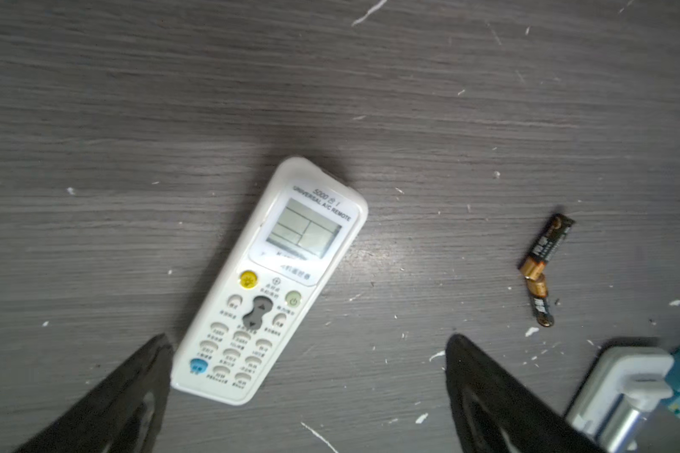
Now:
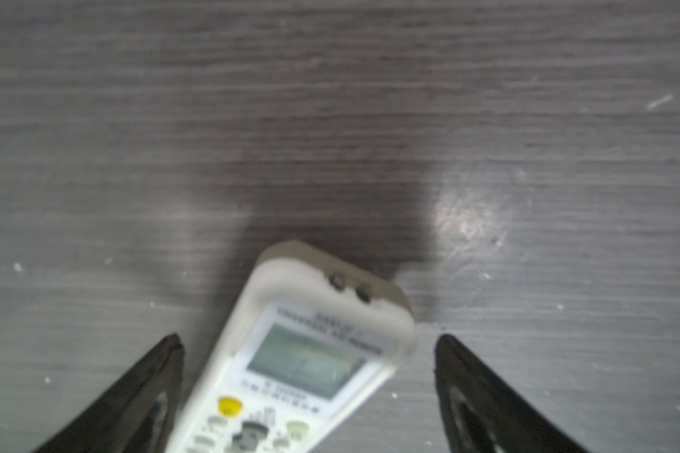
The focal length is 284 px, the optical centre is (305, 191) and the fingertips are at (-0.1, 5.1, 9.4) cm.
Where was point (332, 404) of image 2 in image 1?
[319, 268]
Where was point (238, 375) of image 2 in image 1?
[259, 247]
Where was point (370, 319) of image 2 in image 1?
[345, 193]
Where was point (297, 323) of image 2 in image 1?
[303, 197]
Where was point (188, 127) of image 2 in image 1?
[239, 85]
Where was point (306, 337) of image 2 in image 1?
[308, 209]
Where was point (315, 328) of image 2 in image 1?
[314, 201]
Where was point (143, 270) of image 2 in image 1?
[181, 189]
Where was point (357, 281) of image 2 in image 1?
[336, 176]
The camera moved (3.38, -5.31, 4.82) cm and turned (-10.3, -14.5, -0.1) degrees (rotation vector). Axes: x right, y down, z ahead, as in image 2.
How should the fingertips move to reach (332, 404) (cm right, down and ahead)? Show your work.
Match in image 1: (319, 268)
Lens distortion: small
Corrected for the turn = (319, 268) rotated by (10.3, 14.5, 0.1) degrees = (392, 217)
Disparity in y = 217 - 404 = -187 px
Pixels from centre = 217 - 191 = 26 px
Depth = (focal length * move down - pixels from centre * move ahead) / disparity = (284 * (-5.31) - 26 * 4.82) / (-187) = (-1508.04 - 125.32) / (-187) = -1633.36 / (-187) = 8.7 cm
Right of the camera: about 0.8 cm
Down from the camera: about 6.2 cm
From the fingertips = (right, down, depth) - fingertips = (0.8, 6.2, 8.7) - (-0.1, 5.1, 9.4) = (0.9, 1.1, -0.7) cm
Between the fingers? yes
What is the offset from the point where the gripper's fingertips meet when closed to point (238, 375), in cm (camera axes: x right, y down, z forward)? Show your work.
Match in image 1: (259, 247)
Lens distortion: small
Corrected for the turn = (259, 247) rotated by (10.3, 14.5, 0.1) degrees = (332, 195)
Disparity in y = 195 - 375 = -180 px
Pixels from centre = 195 - 191 = 4 px
Depth = (focal length * move down - pixels from centre * move ahead) / disparity = (284 * (-5.31) - 4 * 4.82) / (-180) = (-1508.04 - 19.28) / (-180) = -1527.32 / (-180) = 8.5 cm
Right of the camera: about -2.0 cm
Down from the camera: about 5.2 cm
From the fingertips = (right, down, depth) - fingertips = (-2.0, 5.2, 8.5) - (-0.1, 5.1, 9.4) = (-1.9, 0.1, -0.9) cm
Between the fingers? yes
